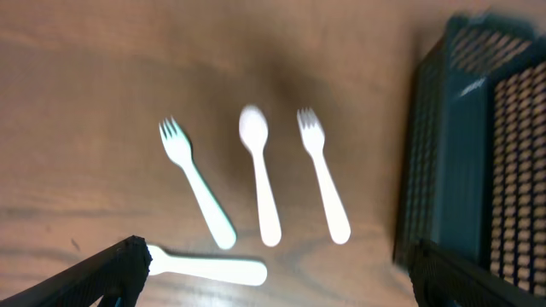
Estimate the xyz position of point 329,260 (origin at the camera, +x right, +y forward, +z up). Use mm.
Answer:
(61, 309, -119)

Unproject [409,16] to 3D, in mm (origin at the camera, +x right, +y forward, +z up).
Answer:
(189, 385, 193)

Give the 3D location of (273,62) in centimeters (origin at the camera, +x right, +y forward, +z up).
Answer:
(-0.2, 35.1, 11.6)

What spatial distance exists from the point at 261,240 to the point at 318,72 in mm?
218

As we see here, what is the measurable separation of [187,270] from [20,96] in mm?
274

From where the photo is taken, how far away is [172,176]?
0.311 m

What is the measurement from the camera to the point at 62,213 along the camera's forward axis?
0.292m

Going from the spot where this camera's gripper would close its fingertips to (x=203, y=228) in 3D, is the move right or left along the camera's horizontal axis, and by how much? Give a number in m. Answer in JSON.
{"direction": "left", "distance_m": 0.077}

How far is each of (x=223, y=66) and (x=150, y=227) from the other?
206mm

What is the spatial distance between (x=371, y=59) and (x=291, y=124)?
0.144 meters

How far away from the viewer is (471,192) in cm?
33.4

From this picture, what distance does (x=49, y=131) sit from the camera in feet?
1.009

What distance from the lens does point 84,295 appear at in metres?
0.067

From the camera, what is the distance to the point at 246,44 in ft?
1.156

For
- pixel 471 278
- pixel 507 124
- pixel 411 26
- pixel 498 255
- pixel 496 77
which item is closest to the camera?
pixel 471 278

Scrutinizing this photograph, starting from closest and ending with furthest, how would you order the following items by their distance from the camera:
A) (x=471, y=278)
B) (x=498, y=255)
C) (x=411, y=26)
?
(x=471, y=278), (x=498, y=255), (x=411, y=26)

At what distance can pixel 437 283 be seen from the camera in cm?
7.7

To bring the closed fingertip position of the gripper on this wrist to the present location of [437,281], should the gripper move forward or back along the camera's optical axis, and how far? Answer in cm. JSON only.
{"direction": "back", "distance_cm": 1.8}

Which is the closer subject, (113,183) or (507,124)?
(113,183)

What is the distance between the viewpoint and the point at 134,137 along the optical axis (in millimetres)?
315

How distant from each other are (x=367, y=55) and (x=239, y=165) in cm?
22.2

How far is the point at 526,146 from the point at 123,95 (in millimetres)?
456

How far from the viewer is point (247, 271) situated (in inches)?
11.64

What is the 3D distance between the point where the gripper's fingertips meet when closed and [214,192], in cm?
22.7

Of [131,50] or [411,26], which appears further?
[411,26]

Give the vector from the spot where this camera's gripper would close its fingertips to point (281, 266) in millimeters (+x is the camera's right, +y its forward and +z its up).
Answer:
(8, 207, -89)

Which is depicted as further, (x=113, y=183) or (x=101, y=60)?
(x=101, y=60)
